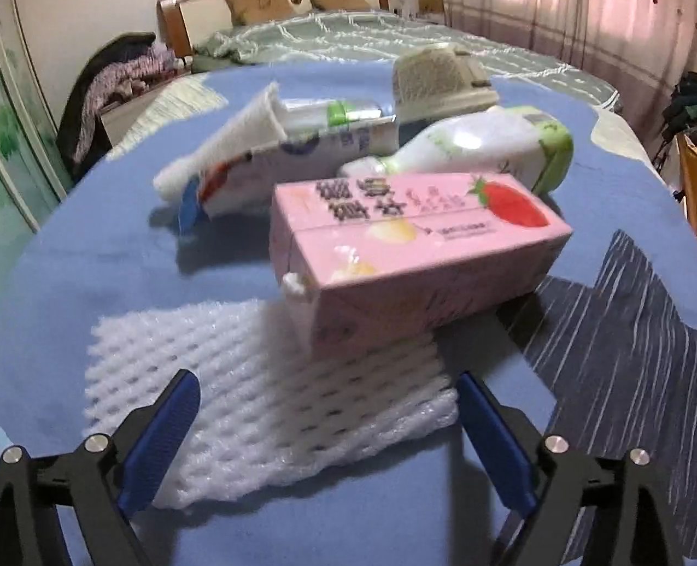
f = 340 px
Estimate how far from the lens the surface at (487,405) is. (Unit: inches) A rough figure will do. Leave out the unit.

4

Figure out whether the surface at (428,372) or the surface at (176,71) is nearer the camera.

surface at (428,372)

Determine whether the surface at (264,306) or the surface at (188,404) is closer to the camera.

surface at (188,404)

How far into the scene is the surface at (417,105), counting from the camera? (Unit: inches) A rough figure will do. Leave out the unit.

8

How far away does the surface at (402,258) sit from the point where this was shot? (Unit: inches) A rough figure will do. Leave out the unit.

4

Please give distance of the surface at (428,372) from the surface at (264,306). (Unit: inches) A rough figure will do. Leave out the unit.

3

